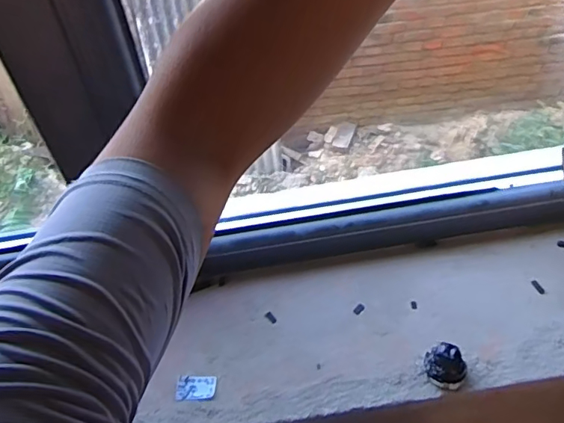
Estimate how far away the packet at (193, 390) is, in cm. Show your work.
Opposite edges: (176, 388), (216, 388)
Actual size ≈ 5.1 cm
Size in pixels = 216 - 176 = 40 px
Focal length ≈ 510 px
Depth = focal length · actual size / size in pixels = 510 · 5.1 / 40 = 65.0 cm
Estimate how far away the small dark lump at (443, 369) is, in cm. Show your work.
Opposite edges: (444, 341), (444, 389)
Actual size ≈ 5.8 cm
Size in pixels = 389 - 341 = 48 px
Depth = focal length · actual size / size in pixels = 510 · 5.8 / 48 = 61.6 cm
